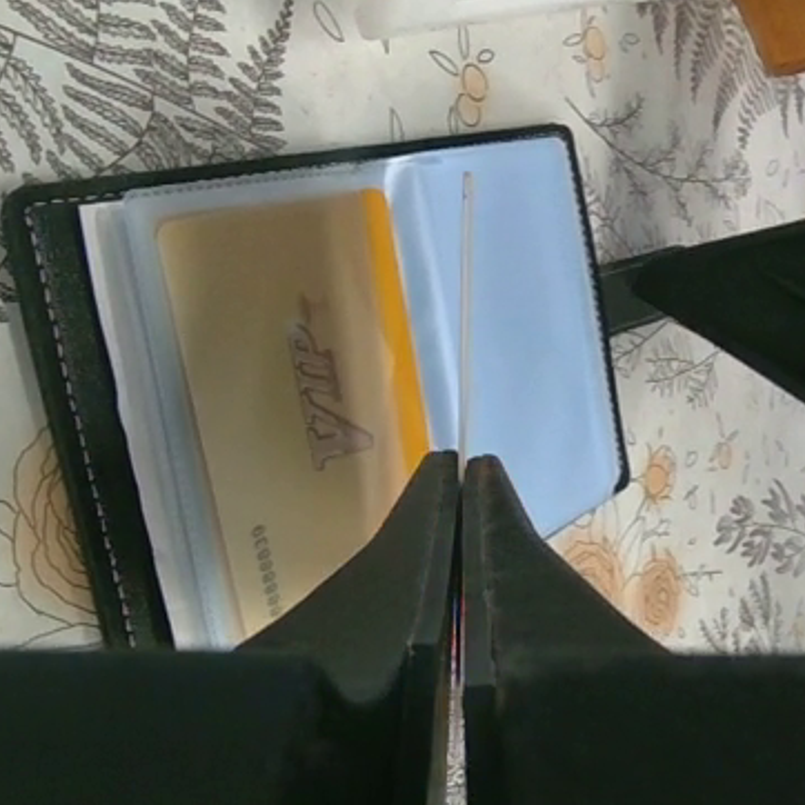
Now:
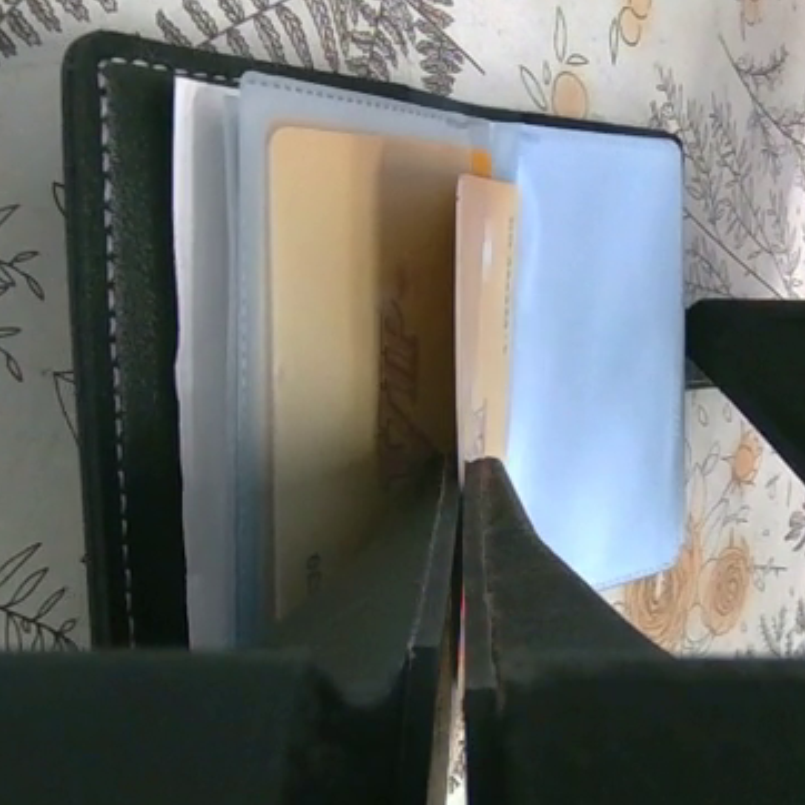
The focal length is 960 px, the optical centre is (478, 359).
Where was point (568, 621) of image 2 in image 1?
on the gripper
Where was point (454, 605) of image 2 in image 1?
on the gripper
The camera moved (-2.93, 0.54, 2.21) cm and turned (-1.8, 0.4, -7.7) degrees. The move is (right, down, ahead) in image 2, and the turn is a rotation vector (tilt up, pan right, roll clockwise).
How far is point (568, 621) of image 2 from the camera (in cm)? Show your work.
Same point in image 1: it moves with the camera, so can't triangulate
Depth by eye ≈ 8.4 cm
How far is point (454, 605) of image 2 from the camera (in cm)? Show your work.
Same point in image 1: it moves with the camera, so can't triangulate
Depth by eye ≈ 9.7 cm
